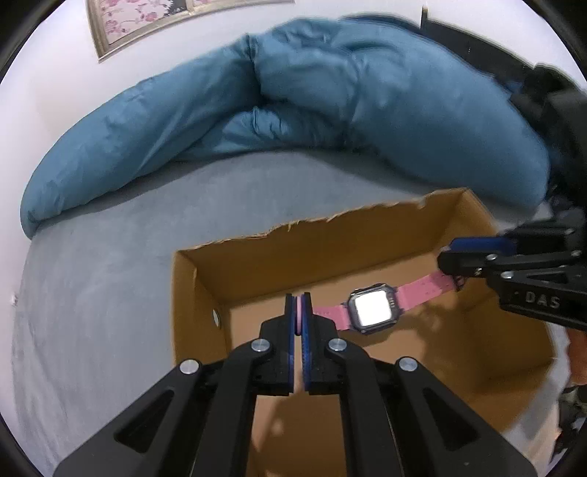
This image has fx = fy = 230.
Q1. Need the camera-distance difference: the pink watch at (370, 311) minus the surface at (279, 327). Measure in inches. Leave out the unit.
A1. 3.0

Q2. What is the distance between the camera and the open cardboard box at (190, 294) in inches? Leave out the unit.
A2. 6.4

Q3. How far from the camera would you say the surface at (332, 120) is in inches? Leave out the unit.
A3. 14.8

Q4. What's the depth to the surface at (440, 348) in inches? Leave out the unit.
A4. 8.1

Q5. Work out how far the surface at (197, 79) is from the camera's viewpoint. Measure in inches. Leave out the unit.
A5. 11.8

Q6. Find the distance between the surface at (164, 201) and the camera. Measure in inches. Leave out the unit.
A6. 15.0

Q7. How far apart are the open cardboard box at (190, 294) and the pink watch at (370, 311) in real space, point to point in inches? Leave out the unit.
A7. 5.6

